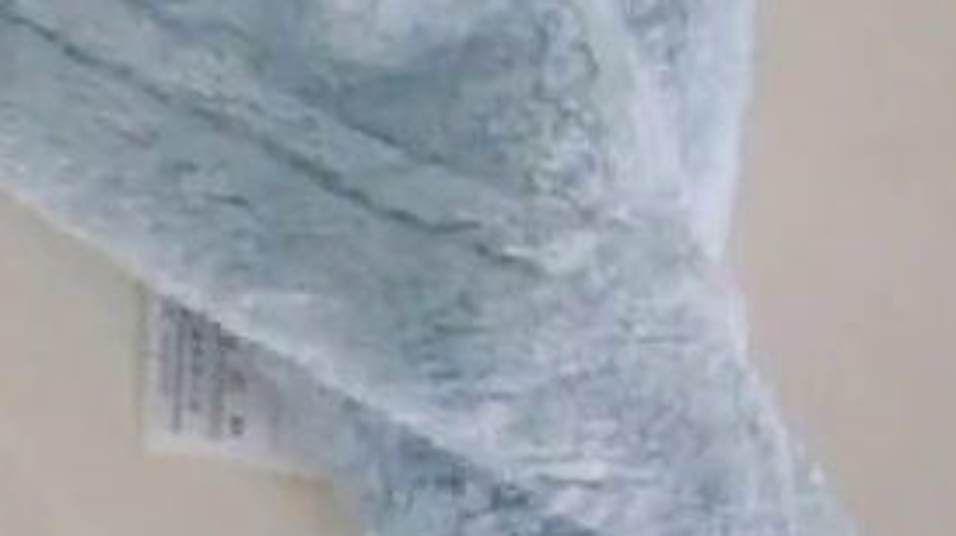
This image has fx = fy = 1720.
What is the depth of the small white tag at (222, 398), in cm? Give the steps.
Real span ≈ 1.5 cm
Edge pixels: (212, 457), (234, 337)
Apparent span = √((234 − 212)² + (457 − 337)²) = 122 px
Depth = focal length × real span ÷ apparent span = 1720 × 1.5 ÷ 122 = 21.1 cm
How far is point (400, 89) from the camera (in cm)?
19.5
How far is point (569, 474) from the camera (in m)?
0.189
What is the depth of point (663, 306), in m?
0.187
